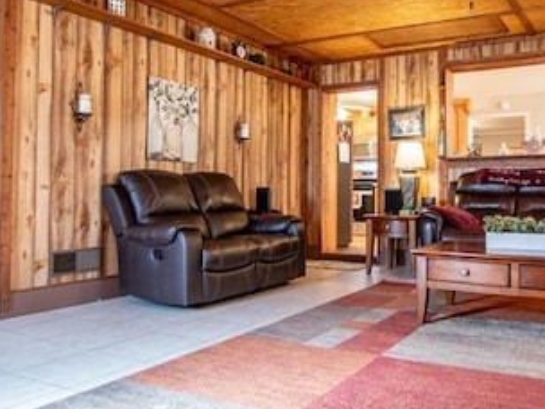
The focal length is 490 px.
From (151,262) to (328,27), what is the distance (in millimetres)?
3042

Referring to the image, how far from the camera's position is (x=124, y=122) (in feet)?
15.0

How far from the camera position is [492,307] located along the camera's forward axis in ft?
10.6

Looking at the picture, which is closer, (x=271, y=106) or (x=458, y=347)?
(x=458, y=347)

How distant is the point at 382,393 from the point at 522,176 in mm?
3455

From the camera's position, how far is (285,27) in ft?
17.4

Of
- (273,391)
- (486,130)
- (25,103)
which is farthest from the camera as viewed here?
(486,130)

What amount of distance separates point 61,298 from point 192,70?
2.40 meters

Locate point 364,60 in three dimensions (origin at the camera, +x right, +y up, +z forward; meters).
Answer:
(1.24, 1.91, 6.23)

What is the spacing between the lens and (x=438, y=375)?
2.07 m

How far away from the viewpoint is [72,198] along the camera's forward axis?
424 cm

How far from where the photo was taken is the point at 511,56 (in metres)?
4.99

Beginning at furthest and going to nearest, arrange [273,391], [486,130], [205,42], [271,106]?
[486,130], [271,106], [205,42], [273,391]

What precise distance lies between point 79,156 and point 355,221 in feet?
20.5

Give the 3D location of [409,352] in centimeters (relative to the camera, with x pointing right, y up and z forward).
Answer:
(71, -76, 242)

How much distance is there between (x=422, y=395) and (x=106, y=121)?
3.52m

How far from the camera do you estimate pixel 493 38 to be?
5.10 metres

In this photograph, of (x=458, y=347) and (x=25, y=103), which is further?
(x=25, y=103)

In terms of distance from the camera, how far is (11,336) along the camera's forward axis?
330cm

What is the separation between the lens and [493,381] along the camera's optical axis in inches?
77.2

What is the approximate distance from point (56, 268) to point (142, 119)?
1.43 m

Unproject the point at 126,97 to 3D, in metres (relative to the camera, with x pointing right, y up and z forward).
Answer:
(-1.19, 0.93, 4.57)

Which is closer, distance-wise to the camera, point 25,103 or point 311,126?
point 25,103
